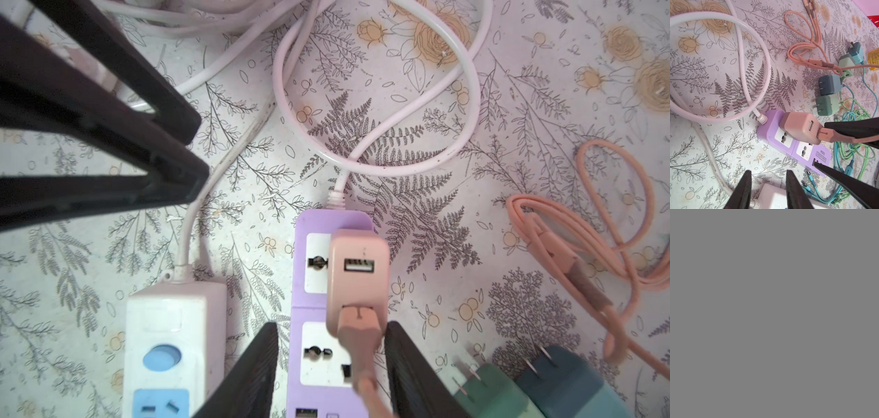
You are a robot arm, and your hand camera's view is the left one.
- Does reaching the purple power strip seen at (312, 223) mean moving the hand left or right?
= left
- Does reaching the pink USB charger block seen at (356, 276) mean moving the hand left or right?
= right
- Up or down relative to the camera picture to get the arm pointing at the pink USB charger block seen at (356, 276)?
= up
